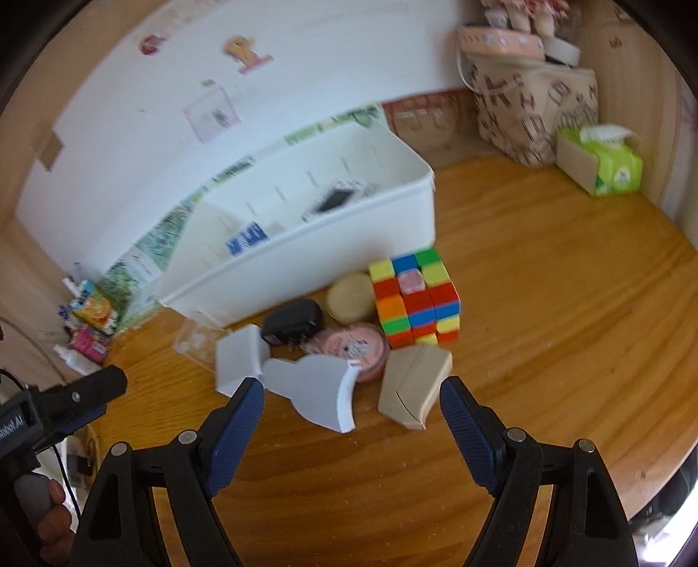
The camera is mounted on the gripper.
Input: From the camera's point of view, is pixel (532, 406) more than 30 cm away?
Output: no
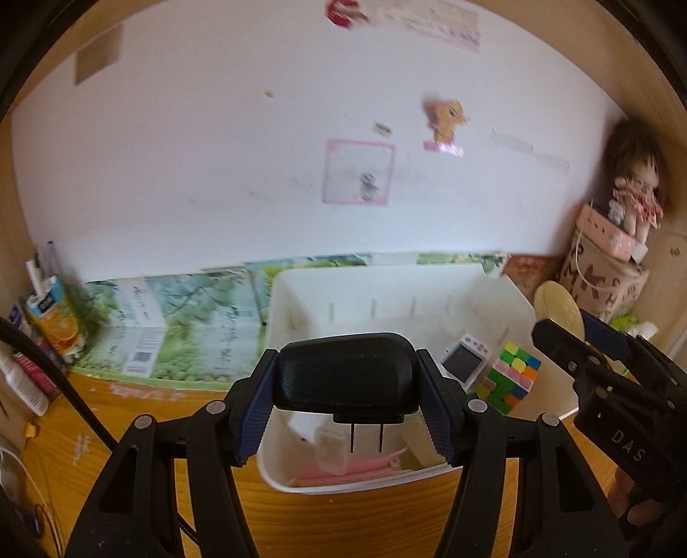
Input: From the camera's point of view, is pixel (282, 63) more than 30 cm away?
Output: no
